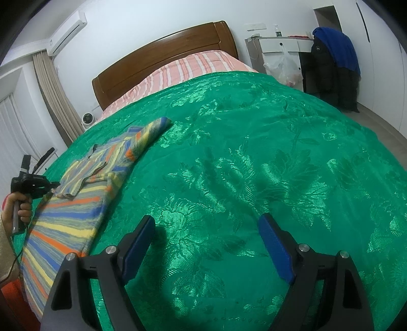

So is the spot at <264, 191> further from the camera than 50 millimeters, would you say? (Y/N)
Y.

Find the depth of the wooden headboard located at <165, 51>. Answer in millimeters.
1282 millimeters.

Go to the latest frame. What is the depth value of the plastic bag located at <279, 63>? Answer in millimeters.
1046 millimeters.

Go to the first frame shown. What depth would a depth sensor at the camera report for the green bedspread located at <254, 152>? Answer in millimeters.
157 millimeters.

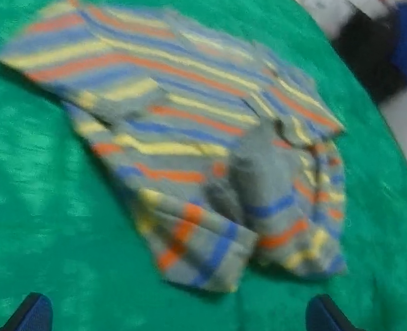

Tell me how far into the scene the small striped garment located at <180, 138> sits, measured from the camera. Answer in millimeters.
269 millimeters.

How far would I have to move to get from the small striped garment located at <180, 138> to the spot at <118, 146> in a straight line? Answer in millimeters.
69 millimeters.

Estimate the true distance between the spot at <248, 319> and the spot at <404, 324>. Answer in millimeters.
266 millimeters.

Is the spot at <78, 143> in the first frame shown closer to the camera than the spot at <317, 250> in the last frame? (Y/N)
N.

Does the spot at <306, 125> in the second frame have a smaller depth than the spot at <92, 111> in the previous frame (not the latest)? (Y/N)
Y.

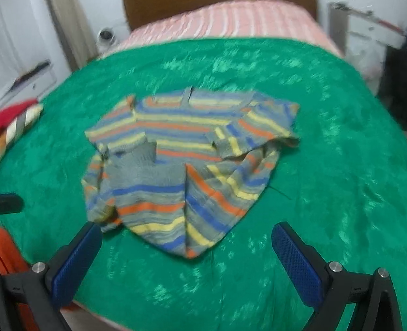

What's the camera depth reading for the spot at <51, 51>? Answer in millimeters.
1528 millimeters.

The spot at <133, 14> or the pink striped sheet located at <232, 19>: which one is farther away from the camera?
The spot at <133, 14>.

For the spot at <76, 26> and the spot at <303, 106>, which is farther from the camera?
The spot at <76, 26>.

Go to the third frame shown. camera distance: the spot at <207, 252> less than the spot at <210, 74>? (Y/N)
Y.

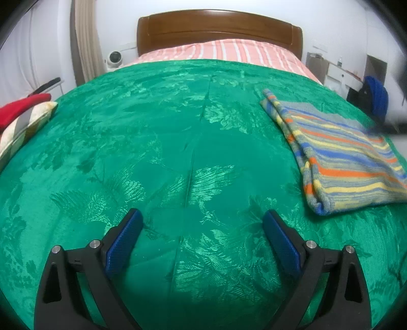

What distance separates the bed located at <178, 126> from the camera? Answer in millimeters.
175 millimeters.

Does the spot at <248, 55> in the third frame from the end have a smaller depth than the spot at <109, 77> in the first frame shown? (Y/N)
Y.

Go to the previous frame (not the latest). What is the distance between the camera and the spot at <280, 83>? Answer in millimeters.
479 millimeters.

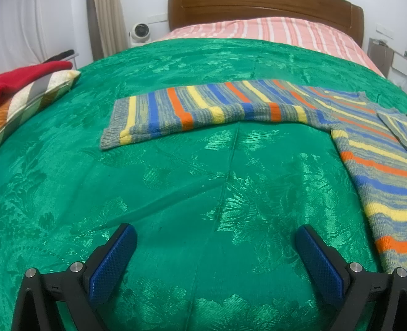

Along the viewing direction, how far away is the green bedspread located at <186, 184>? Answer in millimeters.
118 millimeters.

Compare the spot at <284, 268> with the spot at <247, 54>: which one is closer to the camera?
The spot at <284, 268>.

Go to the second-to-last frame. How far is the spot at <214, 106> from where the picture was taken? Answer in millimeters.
221 millimeters.

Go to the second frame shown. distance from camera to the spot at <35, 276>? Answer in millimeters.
156 millimeters.

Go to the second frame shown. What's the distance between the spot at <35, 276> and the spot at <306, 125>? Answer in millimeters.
337 millimeters.

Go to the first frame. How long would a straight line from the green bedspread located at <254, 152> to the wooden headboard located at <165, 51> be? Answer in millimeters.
1794 millimeters.

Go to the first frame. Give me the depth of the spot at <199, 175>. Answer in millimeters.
156 millimeters.

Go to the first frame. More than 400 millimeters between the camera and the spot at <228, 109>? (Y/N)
N.

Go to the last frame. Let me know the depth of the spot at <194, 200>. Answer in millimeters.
109 millimeters.

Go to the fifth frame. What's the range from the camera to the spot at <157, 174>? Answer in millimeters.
126 millimeters.

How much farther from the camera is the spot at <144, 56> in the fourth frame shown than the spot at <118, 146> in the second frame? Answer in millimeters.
992 millimeters.

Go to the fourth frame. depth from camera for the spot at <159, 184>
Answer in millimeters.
115 millimeters.

